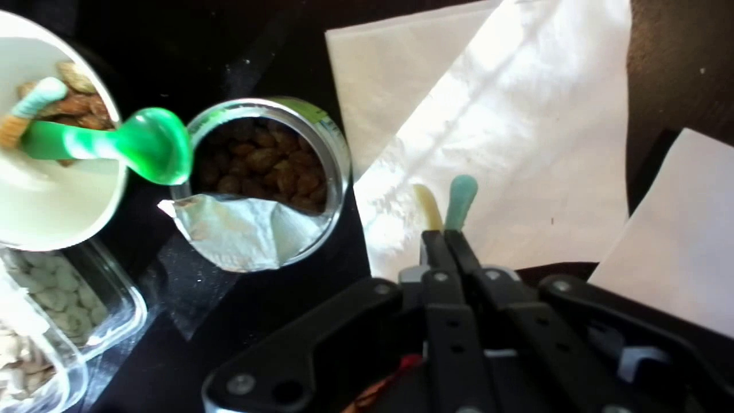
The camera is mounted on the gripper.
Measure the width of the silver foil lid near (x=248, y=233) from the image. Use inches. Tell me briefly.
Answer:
The silver foil lid near (x=248, y=233) measures 1.5 inches across.
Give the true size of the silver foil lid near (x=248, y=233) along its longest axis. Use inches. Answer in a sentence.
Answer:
End to end, the silver foil lid near (x=248, y=233) spans about 2.5 inches.
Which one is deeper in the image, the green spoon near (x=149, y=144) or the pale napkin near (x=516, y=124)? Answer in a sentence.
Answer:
Looking at the pale napkin near (x=516, y=124) and the green spoon near (x=149, y=144), the one further back is the pale napkin.
